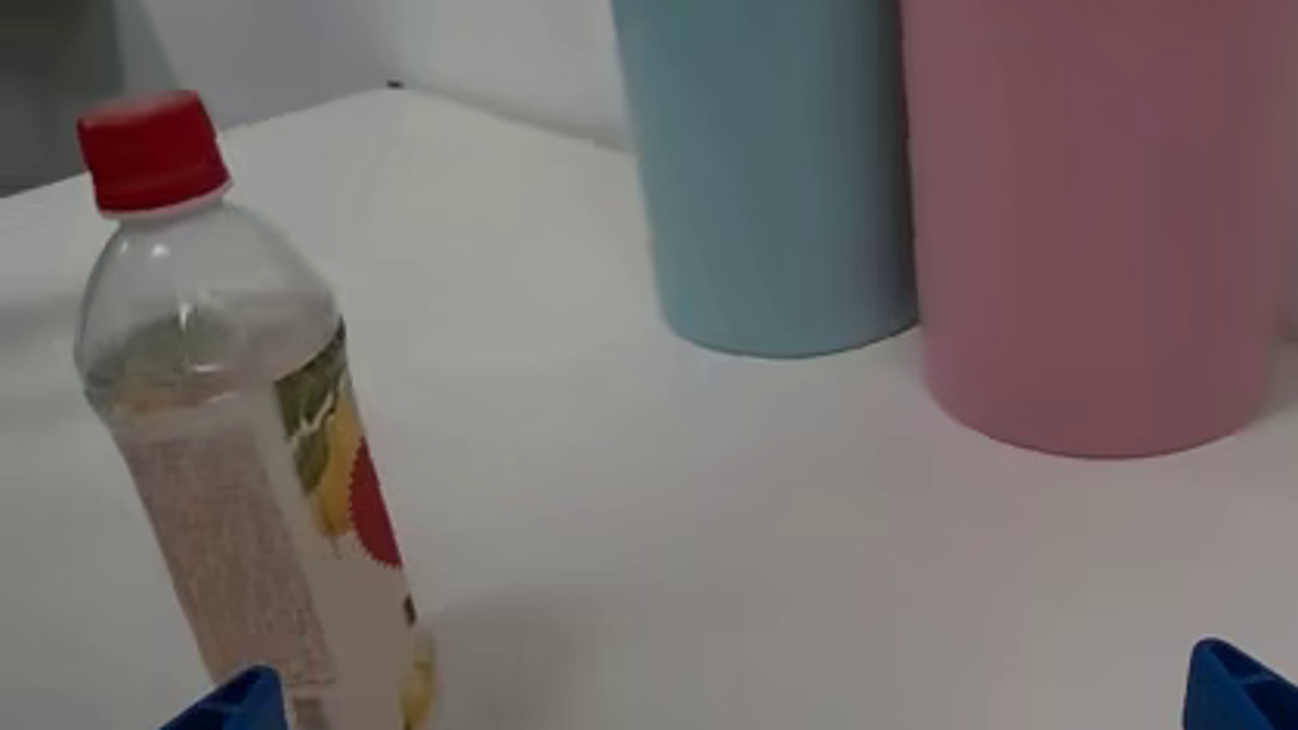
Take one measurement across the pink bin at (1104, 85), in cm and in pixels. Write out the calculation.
Actual size ~ 14.4 cm
Opposite edges: (913, 154), (1295, 128)
Size in pixels = sqrt((1295 - 913)**2 + (154 - 128)**2) = 383 px
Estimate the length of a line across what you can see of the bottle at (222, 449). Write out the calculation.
Actual size ~ 5.8 cm
Opposite edges: (135, 479), (354, 406)
Size in pixels = sqrt((354 - 135)**2 + (479 - 406)**2) = 231 px
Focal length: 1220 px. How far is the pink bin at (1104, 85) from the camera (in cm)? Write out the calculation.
Distance = focal length * actual size / size in pixels = 1220 * 14.4 / 383 = 45.9 cm
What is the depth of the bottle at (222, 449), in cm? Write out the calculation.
Distance = focal length * actual size / size in pixels = 1220 * 5.8 / 231 = 30.6 cm
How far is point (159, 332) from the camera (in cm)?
29.8
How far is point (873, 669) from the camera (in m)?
0.394
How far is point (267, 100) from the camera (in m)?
1.361
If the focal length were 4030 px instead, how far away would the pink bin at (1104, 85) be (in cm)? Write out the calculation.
Distance = focal length * actual size / size in pixels = 4030 * 14.4 / 383 = 151.5 cm
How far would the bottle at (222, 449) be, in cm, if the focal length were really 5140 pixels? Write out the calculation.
Distance = focal length * actual size / size in pixels = 5140 * 5.8 / 231 = 129.1 cm
